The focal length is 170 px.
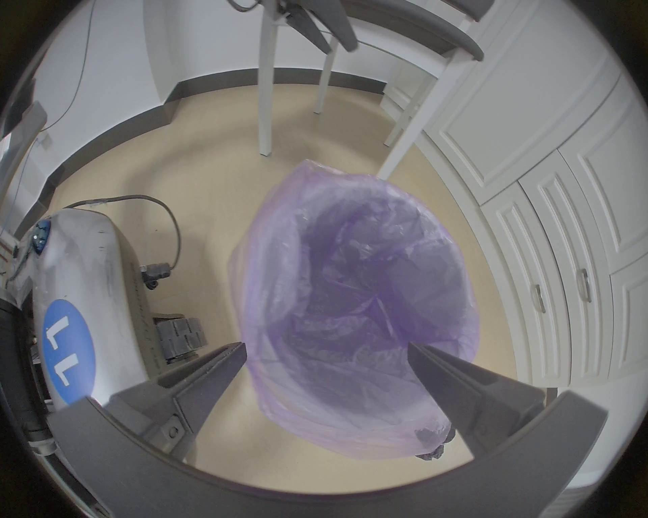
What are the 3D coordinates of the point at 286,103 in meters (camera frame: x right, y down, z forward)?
(-0.168, -0.694, 0.605)

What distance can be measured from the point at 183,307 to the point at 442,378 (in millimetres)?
413

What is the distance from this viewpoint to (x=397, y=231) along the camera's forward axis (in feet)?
0.703

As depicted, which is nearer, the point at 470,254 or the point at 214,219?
the point at 214,219

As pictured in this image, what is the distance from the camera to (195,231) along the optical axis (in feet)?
1.129

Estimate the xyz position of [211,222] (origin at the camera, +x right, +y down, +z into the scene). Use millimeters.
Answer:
(-263, -88, 360)

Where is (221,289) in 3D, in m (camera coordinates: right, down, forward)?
(-0.208, 0.061, 0.321)

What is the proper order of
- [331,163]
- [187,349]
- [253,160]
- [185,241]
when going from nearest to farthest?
[187,349] < [185,241] < [253,160] < [331,163]

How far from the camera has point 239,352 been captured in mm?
80

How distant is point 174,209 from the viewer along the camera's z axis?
0.346 metres

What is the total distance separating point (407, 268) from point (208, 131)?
2.433 feet

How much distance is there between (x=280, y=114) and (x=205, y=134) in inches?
11.81

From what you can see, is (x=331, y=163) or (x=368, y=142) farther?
(x=368, y=142)

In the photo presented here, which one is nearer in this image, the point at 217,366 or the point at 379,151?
the point at 217,366

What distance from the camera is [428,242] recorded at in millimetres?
195

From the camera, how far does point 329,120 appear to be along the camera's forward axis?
1.995 feet

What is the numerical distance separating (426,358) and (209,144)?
697mm

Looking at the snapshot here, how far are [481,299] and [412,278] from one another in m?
0.508

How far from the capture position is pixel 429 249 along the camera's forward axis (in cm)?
19.5

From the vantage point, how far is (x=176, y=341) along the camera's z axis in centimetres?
16.7

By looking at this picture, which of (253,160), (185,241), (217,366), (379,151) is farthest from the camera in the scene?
(379,151)

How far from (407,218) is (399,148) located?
0.216 meters

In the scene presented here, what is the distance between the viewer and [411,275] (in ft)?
0.734
